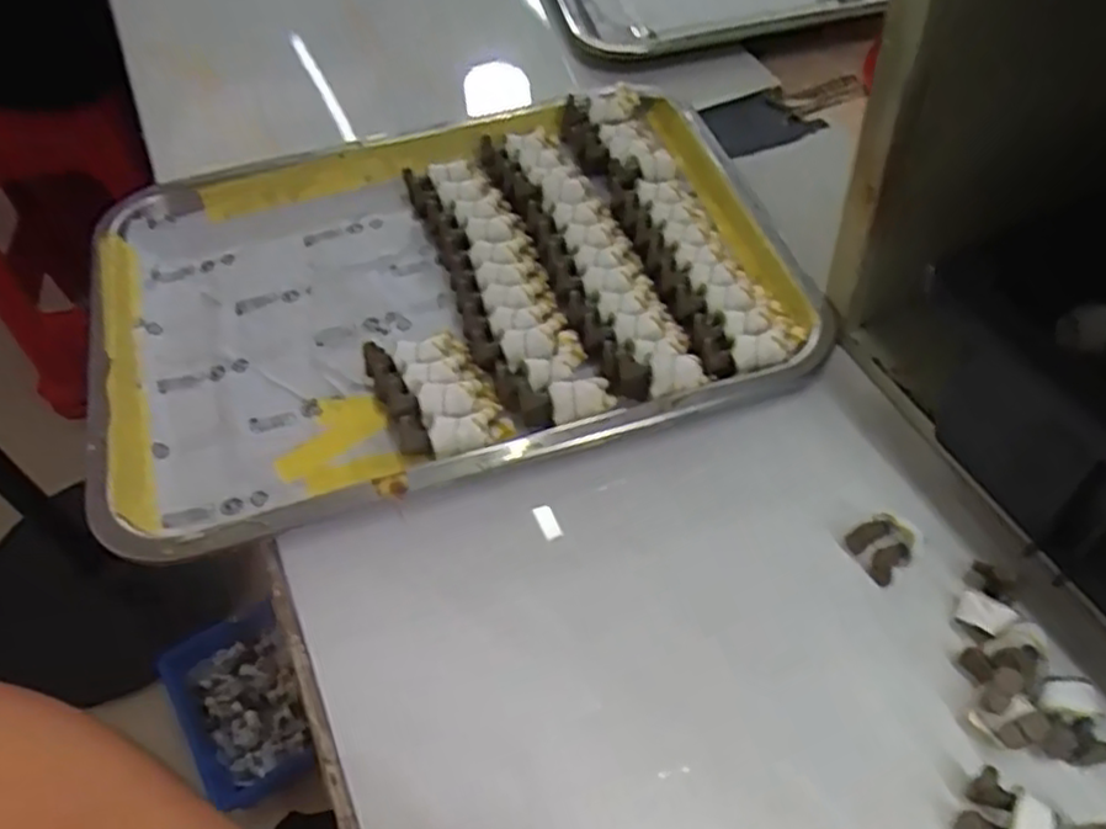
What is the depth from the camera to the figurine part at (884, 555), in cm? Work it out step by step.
Edges: (845, 534), (890, 584)
Actual span parallel to the image plane ~ 2.8 cm
Span in pixels = sqrt((890 - 845)**2 + (584 - 534)**2) = 67 px
Focal length ~ 830 px
Distance = focal length * actual span / span in pixels = 830 * 2.8 / 67 = 34.7 cm
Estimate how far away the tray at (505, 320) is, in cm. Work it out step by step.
Edges: (90, 499), (817, 291)
Actual span parallel to the image plane ~ 39.8 cm
Span in pixels = sqrt((817 - 90)**2 + (499 - 291)**2) = 756 px
Distance = focal length * actual span / span in pixels = 830 * 39.8 / 756 = 43.7 cm
